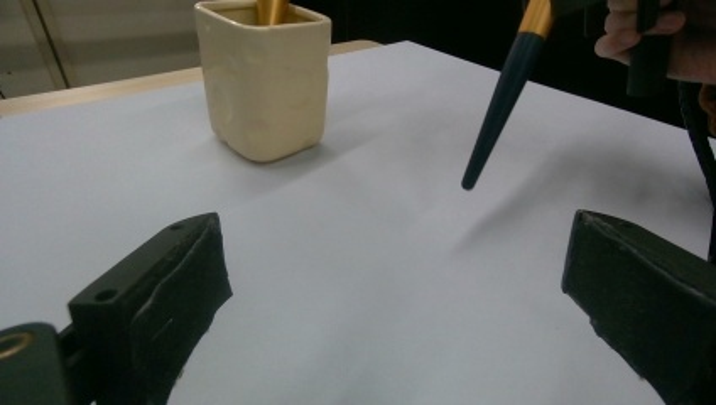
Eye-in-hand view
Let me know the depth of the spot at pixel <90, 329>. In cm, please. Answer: 5.6
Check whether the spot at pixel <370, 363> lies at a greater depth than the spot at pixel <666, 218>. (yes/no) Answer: no
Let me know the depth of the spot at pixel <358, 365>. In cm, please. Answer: 17.8
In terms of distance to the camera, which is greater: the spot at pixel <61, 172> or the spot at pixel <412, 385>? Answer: spot at pixel <61, 172>
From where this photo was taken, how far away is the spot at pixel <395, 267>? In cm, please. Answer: 23.2
